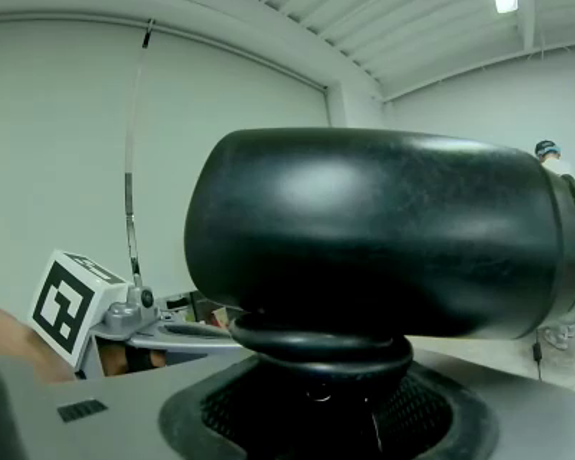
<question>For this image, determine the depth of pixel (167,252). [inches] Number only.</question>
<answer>46.5</answer>
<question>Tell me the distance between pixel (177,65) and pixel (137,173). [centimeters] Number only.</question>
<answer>82.6</answer>
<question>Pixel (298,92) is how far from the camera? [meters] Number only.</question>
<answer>1.966</answer>
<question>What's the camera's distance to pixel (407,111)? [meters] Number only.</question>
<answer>2.485</answer>
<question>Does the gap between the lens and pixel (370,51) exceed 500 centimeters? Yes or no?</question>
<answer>No.</answer>
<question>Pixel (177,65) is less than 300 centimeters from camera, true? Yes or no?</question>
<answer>Yes.</answer>
